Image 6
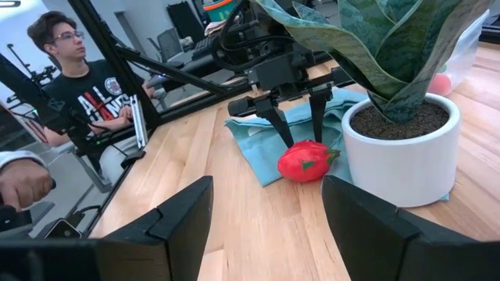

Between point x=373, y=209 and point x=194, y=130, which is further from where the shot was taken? point x=194, y=130
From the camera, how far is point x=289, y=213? 287 millimetres
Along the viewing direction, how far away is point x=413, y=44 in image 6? 175 millimetres
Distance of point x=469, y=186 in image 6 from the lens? 233 millimetres
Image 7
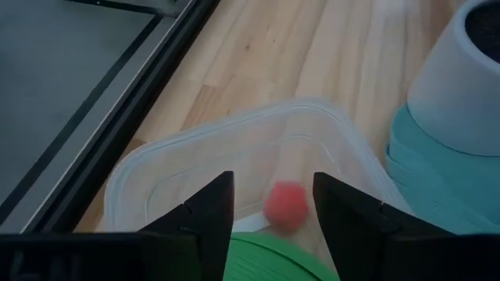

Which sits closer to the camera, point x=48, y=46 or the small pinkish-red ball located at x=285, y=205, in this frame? the small pinkish-red ball located at x=285, y=205
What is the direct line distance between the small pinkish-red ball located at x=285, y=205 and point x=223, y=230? 103 millimetres
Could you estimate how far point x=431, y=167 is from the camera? 191 millimetres
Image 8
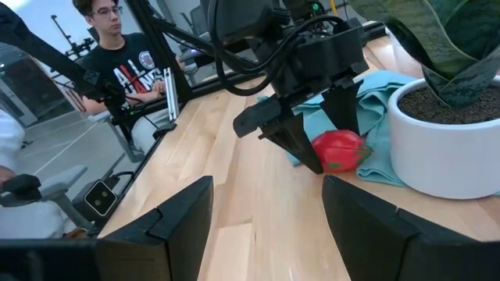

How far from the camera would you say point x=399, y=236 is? 62 millimetres
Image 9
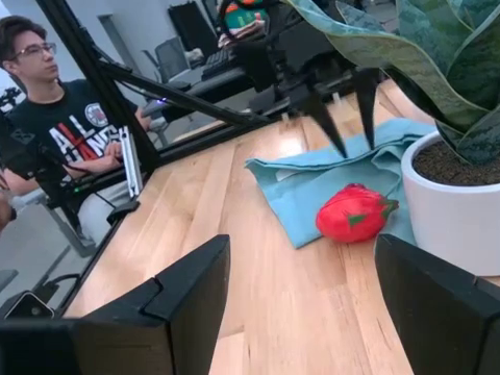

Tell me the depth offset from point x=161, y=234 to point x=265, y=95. -145 millimetres
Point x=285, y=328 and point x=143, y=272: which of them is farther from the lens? point x=143, y=272
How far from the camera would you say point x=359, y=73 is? 318 millimetres
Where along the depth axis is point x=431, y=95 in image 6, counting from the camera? 236 millimetres
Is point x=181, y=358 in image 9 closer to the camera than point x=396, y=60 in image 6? yes
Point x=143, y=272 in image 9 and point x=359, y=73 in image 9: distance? 343 millimetres
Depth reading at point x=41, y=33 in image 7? 1637 millimetres
